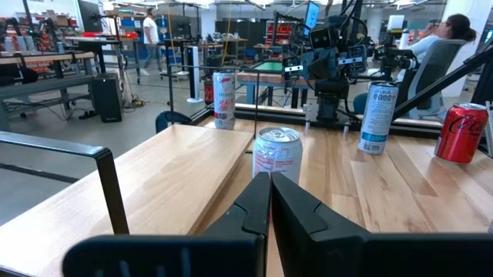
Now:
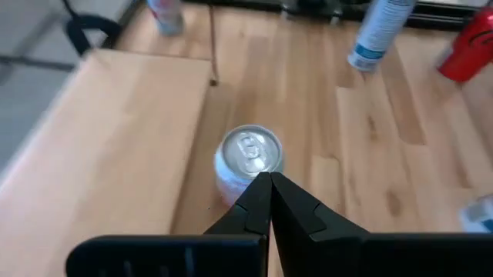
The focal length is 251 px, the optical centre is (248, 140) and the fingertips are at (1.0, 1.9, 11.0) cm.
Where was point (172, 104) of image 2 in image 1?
[221, 147]
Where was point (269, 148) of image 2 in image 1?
[291, 133]
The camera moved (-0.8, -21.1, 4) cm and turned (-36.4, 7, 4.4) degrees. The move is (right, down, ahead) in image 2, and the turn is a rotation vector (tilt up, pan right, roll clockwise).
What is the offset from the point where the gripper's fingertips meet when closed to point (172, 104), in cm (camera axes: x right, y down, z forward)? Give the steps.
Match in image 1: (221, 147)
Lens distortion: small
With the camera's turn undone = (221, 147) rotated by (36.4, -7, -4.4) degrees = (172, -32)
Parallax in y = -32 − 104 = -136 px
Pixels from centre = -32 − 140 = -172 px
Depth = (focal length × move down − pixels from centre × move ahead) / parallax = (251 × (-21.1) − (-172) × 4) / (-136) = (-5296.1 − (-688)) / (-136) = -4608.1 / (-136) = 33.9 cm
Right of the camera ≈ -10.4 cm
Down from the camera ≈ -5.0 cm
From the fingertips = (right, down, depth) − fingertips = (-10.4, -5.0, 33.9) − (1.0, 1.9, 11.0) = (-11.4, -6.9, 22.9) cm
Is that point where the fingertips would close? no
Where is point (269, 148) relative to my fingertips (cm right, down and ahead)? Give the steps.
Match in image 1: (291, 133)
Lens distortion: small
With the camera's turn undone = (291, 133) rotated by (36.4, -7, -4.4) degrees = (258, -58)
Parallax in y = -58 − 148 = -206 px
Pixels from centre = -58 − 140 = -198 px
Depth = (focal length × move down − pixels from centre × move ahead) / parallax = (251 × (-21.1) − (-198) × 4) / (-206) = (-5296.1 − (-792)) / (-206) = -4504.1 / (-206) = 21.9 cm
Right of the camera = (x − centre x) × depth / focal length = (269 − 248) × 21.9 / 251 = 1.8 cm
Down from the camera = (y − centre y) × depth / focal length = (148 − 140) × 21.9 / 251 = 0.7 cm
From the fingertips = (right, down, depth) − fingertips = (1.8, 0.7, 21.9) − (1.0, 1.9, 11.0) = (0.8, -1.2, 10.9) cm
Is that point where the fingertips would close? no
